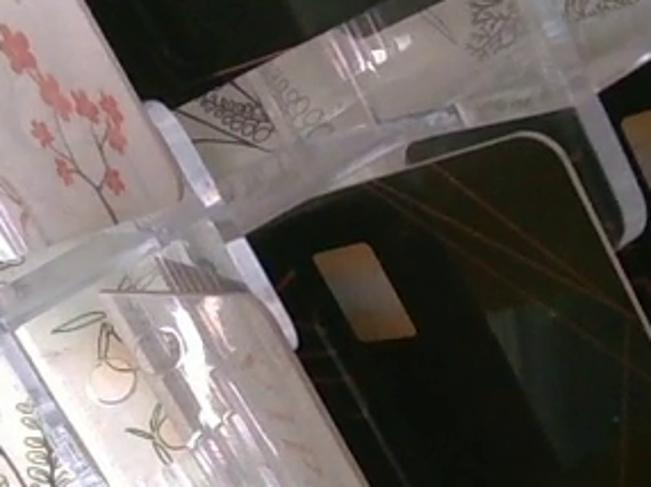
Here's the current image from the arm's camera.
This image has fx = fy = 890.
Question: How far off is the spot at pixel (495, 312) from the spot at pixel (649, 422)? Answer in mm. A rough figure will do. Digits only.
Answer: 16

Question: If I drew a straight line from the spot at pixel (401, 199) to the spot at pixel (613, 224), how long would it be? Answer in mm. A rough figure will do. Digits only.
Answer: 19

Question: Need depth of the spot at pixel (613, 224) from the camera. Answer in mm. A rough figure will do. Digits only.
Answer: 71

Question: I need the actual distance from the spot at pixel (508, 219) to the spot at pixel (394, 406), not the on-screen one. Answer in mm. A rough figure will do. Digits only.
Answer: 31

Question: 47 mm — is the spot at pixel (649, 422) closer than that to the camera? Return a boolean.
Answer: false

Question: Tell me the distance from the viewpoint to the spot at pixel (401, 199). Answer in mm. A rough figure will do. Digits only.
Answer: 81

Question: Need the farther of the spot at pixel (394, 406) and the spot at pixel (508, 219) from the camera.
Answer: spot at pixel (394, 406)

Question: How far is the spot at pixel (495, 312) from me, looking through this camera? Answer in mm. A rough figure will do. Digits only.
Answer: 81

